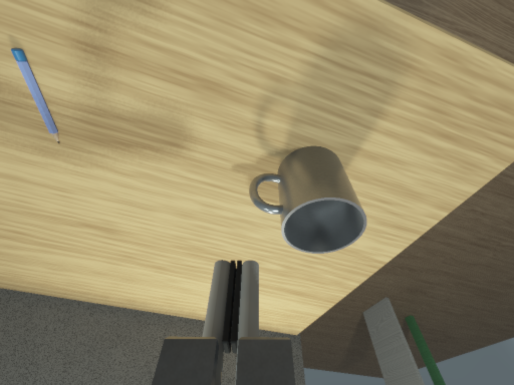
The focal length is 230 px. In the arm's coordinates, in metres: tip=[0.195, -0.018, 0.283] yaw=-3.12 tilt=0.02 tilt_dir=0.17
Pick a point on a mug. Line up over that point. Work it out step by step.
Mug: at (308, 185)
Where the gripper would land: (252, 118)
Offset right in the picture ≈ 0.057 m
Offset up in the picture ≈ -0.037 m
Picture right, in the arm's axes = (cos(yaw), sin(yaw)) = (cos(-3.12), sin(-3.12)) = (-1.000, -0.022)
Picture up, in the arm's axes = (-sin(yaw), cos(yaw)) = (0.022, -1.000)
Move = offset right × picture right + offset up × picture up = 0.057 × (-1.000, -0.022) + (-0.037) × (0.022, -1.000) = (-0.058, 0.036) m
New position = tip + move = (0.195, -0.018) + (-0.058, 0.036) = (0.137, 0.018) m
Length of the move = √((-0.058)² + 0.036²) = 0.068 m
Already lined up (within 0.02 m)? 0.068 ≥ 0.02, so no
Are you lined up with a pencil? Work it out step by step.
Pencil: at (35, 90)
Where the gripper would land: (252, 118)
Offset right in the picture ≈ -0.227 m
Offset up in the picture ≈ 0.030 m
Picture right, in the arm's axes = (cos(yaw), sin(yaw)) = (cos(-3.12), sin(-3.12)) = (-1.000, -0.022)
Picture up, in the arm's axes = (-sin(yaw), cos(yaw)) = (0.022, -1.000)
Move = offset right × picture right + offset up × picture up = -0.227 × (-1.000, -0.022) + 0.030 × (0.022, -1.000) = (0.228, -0.025) m
New position = tip + move = (0.195, -0.018) + (0.228, -0.025) = (0.423, -0.043) m
Length of the move = √(0.228² + (-0.025)²) = 0.229 m
Lined up (within 0.02 m)? 0.229 ≥ 0.02, so no
